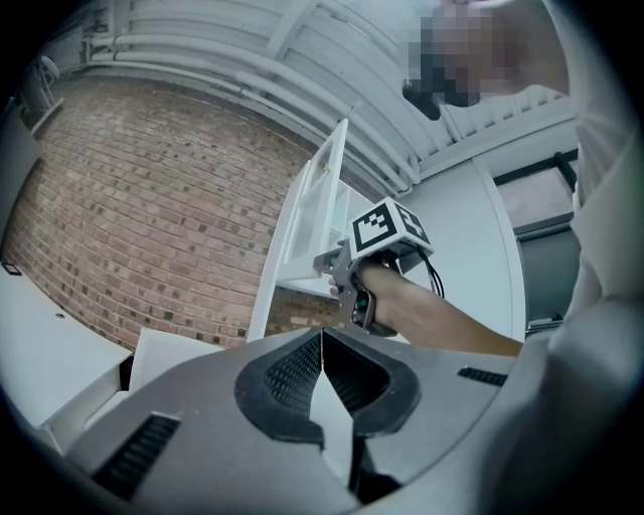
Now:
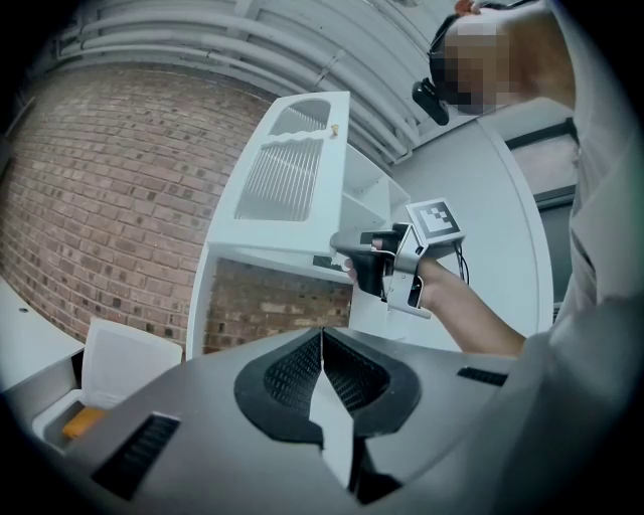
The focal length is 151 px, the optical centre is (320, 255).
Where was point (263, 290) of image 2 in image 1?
[292, 306]
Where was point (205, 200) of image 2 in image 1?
[250, 235]
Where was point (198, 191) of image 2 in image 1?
[243, 227]
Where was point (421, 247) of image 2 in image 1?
moved
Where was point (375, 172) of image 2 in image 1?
hidden
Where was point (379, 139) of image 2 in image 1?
[384, 177]
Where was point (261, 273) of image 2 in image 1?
[291, 293]
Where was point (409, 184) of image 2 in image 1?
hidden
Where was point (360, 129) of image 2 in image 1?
[369, 169]
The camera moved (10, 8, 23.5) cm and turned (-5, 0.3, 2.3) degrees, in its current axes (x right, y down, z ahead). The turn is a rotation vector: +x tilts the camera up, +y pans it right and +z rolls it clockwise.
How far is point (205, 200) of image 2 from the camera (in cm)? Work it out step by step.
In image 1: (250, 235)
Lens distortion: too large to triangulate
Estimated depth ≈ 56.0 cm
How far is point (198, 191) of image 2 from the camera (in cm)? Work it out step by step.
In image 1: (243, 227)
Lens distortion: too large to triangulate
Estimated depth ≈ 54.3 cm
